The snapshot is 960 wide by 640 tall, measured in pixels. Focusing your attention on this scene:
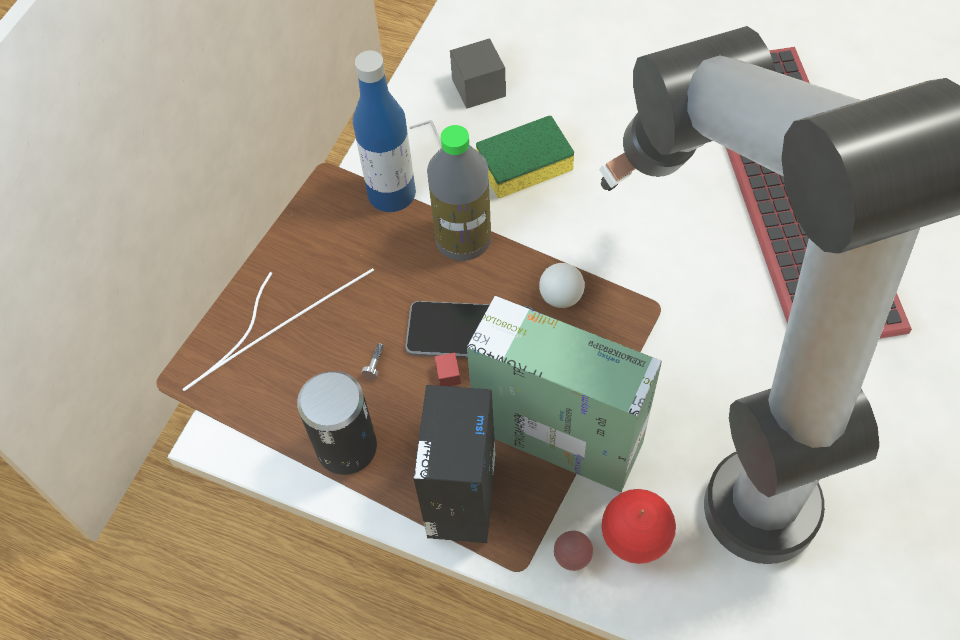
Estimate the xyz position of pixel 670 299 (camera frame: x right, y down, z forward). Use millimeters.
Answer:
(221, -24, 1277)

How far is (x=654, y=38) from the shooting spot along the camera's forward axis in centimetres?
148.1

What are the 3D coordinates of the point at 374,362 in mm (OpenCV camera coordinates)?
(-118, 47, 1231)

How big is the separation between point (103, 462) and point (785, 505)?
3.726 feet

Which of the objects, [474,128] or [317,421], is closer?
[317,421]

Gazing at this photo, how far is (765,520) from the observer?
1080 millimetres

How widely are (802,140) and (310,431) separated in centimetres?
58.7

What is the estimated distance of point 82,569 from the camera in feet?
5.861

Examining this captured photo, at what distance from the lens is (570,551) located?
3.584 feet

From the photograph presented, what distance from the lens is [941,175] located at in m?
0.671

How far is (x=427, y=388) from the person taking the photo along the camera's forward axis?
1.041 metres

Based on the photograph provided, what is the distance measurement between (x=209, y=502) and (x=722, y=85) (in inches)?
49.54

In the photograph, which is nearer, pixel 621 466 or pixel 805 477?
pixel 805 477

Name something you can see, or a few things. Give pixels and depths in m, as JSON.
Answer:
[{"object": "box", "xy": [456, 463], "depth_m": 1.002}, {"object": "bottle", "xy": [459, 196], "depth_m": 1.199}]

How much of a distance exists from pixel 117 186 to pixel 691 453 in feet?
2.886

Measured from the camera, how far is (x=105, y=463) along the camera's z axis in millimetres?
1757

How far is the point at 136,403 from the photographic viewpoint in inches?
70.42

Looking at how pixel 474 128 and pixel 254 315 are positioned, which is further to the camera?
pixel 474 128
